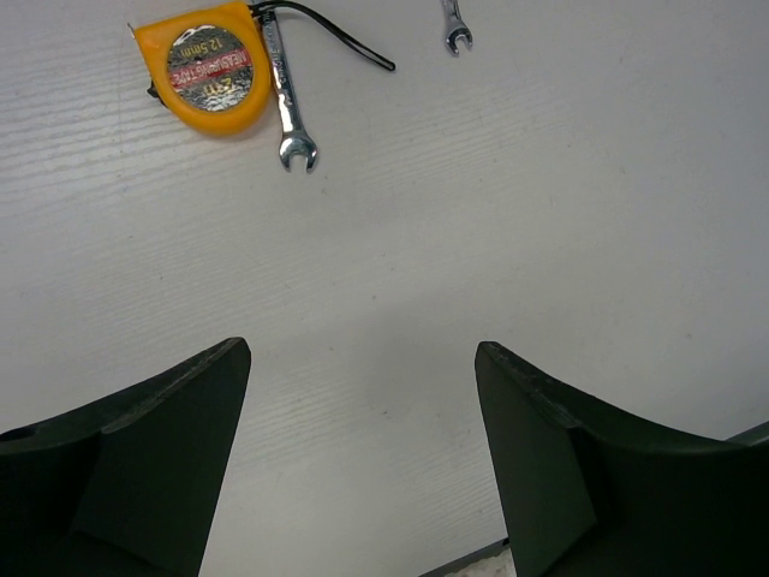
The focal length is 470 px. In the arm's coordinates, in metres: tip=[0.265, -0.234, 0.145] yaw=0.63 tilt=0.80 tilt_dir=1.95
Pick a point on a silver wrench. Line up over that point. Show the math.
Silver wrench: at (297, 143)
Going straight down, the gripper lands at: (316, 301)
Error right in the image ~ -0.009 m
Error up in the image ~ 0.087 m
Image right, in the arm's axes = (cos(yaw), sin(yaw)) = (cos(0.63), sin(0.63)) = (0.808, 0.589)
Image up, in the arm's axes = (-sin(yaw), cos(yaw)) = (-0.589, 0.808)
Move = error right * image right + error up * image up = -0.009 * (0.808, 0.589) + 0.087 * (-0.589, 0.808) = (-0.059, 0.065) m
Target = tip + move = (0.265, -0.234) + (-0.059, 0.065) = (0.206, -0.169) m
Length of the move = sqrt((-0.059)**2 + 0.065**2) = 0.088 m
Lined up before the move (within 0.02 m)? 0.088 >= 0.02, so no
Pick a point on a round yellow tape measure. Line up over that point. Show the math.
Round yellow tape measure: at (207, 60)
Going straight down, the gripper lands at: (316, 301)
Error right in the image ~ -0.053 m
Error up in the image ~ 0.120 m
Image right, in the arm's axes = (cos(yaw), sin(yaw)) = (cos(0.63), sin(0.63)) = (0.808, 0.589)
Image up, in the arm's axes = (-sin(yaw), cos(yaw)) = (-0.589, 0.808)
Move = error right * image right + error up * image up = -0.053 * (0.808, 0.589) + 0.120 * (-0.589, 0.808) = (-0.114, 0.066) m
Target = tip + move = (0.265, -0.234) + (-0.114, 0.066) = (0.151, -0.168) m
Length of the move = sqrt((-0.114)**2 + 0.066**2) = 0.132 m
Lined up before the move (within 0.02 m)? 0.132 >= 0.02, so no
